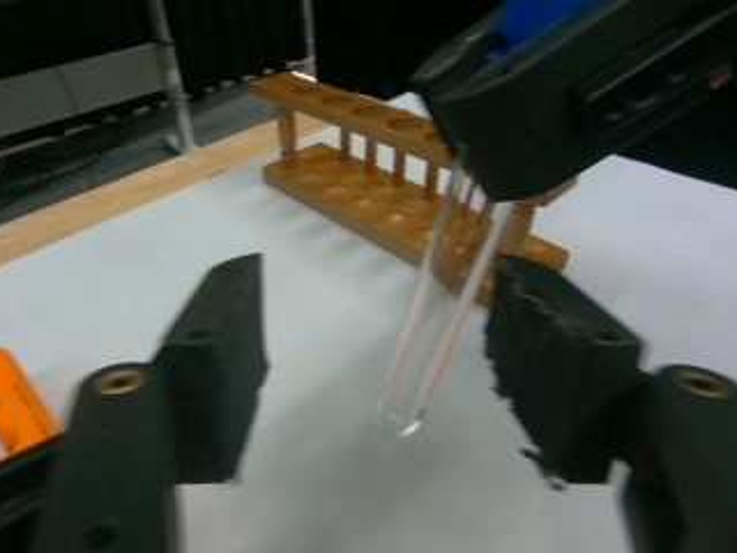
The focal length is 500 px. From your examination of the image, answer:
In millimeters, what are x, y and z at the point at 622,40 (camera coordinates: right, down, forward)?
(39, -36, 80)

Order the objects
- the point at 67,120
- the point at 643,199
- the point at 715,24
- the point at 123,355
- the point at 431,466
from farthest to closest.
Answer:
1. the point at 67,120
2. the point at 643,199
3. the point at 123,355
4. the point at 431,466
5. the point at 715,24

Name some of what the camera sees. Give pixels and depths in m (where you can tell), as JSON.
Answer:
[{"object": "wooden rack", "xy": [385, 197], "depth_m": 0.382}, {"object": "blue-capped clear plastic tube", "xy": [438, 319]}]

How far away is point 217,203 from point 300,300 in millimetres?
140

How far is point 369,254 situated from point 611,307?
0.510 feet

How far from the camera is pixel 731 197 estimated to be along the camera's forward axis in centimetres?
42.2

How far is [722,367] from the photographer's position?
28.3 centimetres

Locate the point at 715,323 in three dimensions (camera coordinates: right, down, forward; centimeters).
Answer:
(20.4, 2.8, 31.0)

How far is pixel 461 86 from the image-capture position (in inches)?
3.55

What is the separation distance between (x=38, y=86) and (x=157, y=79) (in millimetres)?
374

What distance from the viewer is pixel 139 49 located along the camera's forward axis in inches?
60.21

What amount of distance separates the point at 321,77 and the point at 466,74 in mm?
1523

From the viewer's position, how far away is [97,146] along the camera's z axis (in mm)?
1846

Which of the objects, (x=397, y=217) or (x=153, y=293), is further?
(x=397, y=217)

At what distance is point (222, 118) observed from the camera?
2.056m

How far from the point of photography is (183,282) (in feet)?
1.060

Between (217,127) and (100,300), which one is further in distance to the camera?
(217,127)

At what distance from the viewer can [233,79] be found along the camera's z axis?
2332 mm
